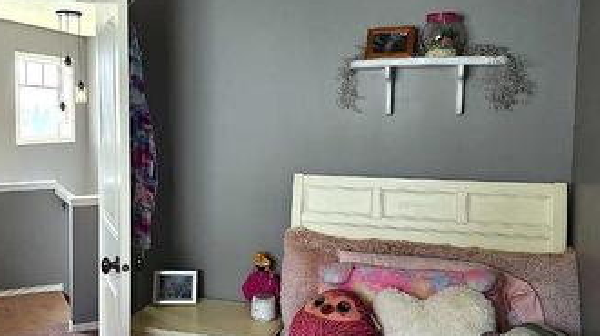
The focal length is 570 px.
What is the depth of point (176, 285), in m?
2.650
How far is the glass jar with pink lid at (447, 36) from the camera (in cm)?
224.2
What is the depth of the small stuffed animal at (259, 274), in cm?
253.1
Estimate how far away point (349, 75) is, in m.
2.449
